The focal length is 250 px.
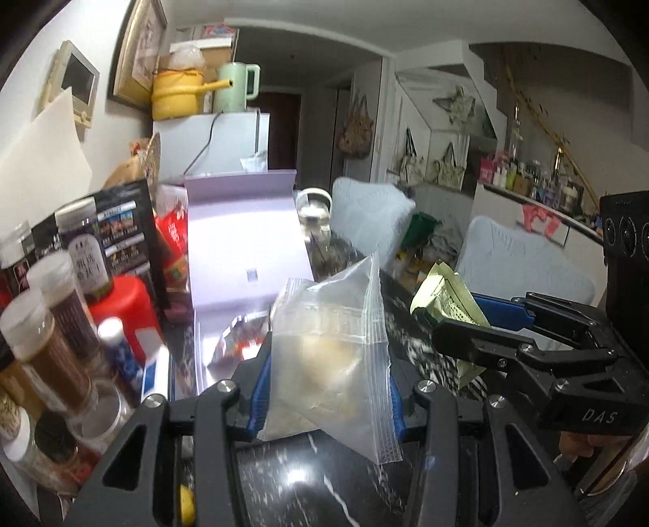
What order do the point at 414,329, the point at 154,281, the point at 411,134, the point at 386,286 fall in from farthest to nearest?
1. the point at 411,134
2. the point at 386,286
3. the point at 414,329
4. the point at 154,281

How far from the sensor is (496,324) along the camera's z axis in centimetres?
13.1

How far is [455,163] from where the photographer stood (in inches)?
87.22

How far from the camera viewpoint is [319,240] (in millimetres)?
614

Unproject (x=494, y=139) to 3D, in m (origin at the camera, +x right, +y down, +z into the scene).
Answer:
(1.390, -1.086, 1.438)

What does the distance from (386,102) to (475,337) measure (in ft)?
7.264

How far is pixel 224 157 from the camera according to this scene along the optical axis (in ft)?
2.992

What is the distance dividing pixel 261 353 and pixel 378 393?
0.049 meters

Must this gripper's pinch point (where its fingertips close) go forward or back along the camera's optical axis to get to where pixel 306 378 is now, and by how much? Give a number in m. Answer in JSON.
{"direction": "back", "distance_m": 0.041}

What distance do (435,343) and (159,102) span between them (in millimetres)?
1137

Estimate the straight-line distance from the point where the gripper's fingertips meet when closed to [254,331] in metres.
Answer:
0.262

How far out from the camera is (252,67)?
0.783 m

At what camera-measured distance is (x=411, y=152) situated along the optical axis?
6.529 feet

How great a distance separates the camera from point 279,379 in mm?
90

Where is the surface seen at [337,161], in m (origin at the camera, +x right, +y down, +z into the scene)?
(0.178, -1.410, 2.892)

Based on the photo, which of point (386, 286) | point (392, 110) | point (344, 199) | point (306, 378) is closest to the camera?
point (306, 378)

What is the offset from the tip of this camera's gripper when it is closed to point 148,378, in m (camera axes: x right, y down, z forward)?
(-0.203, 0.087, 0.088)

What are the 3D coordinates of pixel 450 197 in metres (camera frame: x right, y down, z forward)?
(1.221, -0.736, 2.093)

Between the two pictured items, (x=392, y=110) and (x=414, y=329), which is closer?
(x=414, y=329)

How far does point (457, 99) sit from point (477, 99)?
287 mm

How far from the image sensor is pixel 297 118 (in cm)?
344.1

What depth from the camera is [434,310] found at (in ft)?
0.392

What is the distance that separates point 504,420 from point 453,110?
289.0 centimetres

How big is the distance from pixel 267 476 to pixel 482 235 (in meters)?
0.767

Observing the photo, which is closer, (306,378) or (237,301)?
(306,378)

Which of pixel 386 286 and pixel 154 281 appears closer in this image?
pixel 154 281

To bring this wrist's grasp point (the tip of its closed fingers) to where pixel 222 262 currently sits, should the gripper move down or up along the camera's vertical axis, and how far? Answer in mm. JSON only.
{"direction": "up", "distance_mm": 54}
